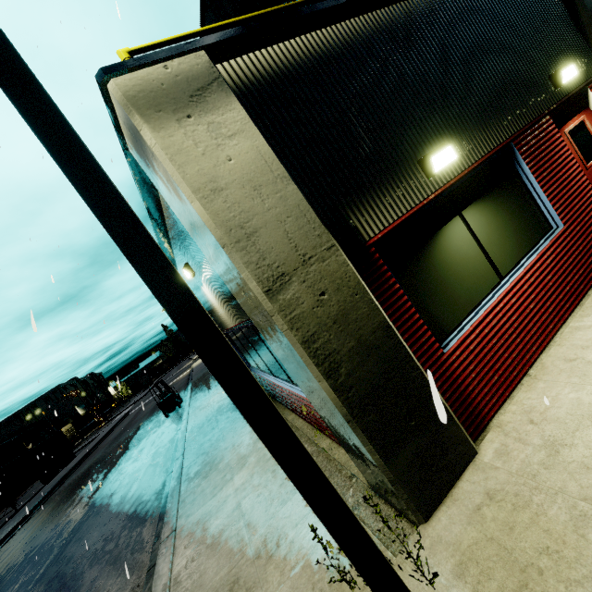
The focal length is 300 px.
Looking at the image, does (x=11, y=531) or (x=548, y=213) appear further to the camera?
(x=11, y=531)

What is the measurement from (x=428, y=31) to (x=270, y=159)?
348 cm

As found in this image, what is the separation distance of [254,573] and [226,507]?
6.01ft

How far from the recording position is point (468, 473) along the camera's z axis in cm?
298

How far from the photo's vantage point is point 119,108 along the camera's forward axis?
263cm

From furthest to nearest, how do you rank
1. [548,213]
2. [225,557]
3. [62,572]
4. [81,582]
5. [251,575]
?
[62,572], [81,582], [548,213], [225,557], [251,575]

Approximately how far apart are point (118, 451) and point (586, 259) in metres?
24.4

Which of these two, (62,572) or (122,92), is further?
(62,572)

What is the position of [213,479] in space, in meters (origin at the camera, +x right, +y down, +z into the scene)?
(-1.80, 4.00, 6.45)

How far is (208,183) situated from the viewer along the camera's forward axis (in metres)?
2.62

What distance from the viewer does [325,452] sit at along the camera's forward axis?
16.6ft

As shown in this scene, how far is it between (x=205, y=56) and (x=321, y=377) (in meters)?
3.20

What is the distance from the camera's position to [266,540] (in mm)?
3873

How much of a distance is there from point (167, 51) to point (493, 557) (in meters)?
4.96

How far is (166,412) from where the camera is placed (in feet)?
61.8

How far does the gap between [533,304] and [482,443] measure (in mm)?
2084

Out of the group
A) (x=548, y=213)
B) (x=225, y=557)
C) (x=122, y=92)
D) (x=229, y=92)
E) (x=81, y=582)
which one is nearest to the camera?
(x=122, y=92)

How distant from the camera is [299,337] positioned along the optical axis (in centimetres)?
268

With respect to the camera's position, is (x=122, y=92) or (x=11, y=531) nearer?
(x=122, y=92)

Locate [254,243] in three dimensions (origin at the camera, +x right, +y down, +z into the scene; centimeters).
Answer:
(-37, -47, 268)

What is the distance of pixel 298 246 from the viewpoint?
9.21 ft

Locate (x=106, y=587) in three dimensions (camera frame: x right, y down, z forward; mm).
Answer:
(-3700, 5708, 5789)

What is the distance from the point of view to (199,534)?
495cm
